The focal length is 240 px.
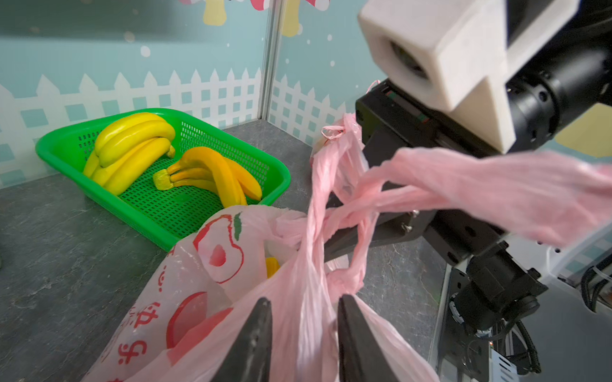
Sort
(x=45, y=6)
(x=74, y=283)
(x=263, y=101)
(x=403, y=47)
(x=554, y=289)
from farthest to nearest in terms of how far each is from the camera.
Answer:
1. (x=263, y=101)
2. (x=554, y=289)
3. (x=45, y=6)
4. (x=74, y=283)
5. (x=403, y=47)

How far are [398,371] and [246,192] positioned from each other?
398mm

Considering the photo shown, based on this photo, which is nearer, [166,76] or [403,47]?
[403,47]

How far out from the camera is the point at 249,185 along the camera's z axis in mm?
466

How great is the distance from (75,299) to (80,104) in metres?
0.38

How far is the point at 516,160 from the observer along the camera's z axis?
7.2cm

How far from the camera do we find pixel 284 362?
0.08 meters

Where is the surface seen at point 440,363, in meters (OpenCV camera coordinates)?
(0.200, 0.240, 0.359)

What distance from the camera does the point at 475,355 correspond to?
371 millimetres

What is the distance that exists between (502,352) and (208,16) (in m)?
0.91

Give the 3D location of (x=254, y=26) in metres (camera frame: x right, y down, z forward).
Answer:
(-0.160, -0.481, 0.740)

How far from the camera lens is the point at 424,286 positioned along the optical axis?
461mm

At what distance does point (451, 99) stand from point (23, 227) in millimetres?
566

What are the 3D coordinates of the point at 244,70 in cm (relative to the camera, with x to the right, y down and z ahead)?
(-20.3, -37.1, 78.2)

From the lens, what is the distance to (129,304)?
32.0 centimetres

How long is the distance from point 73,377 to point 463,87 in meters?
0.41

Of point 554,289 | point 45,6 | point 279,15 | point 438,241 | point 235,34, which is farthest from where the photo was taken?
point 279,15

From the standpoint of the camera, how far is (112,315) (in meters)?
0.31

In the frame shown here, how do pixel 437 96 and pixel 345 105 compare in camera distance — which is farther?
pixel 345 105

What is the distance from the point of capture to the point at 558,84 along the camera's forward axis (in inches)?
4.87

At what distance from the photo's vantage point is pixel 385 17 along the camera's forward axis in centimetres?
6.6

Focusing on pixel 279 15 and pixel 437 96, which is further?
pixel 279 15

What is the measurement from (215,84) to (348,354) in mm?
786
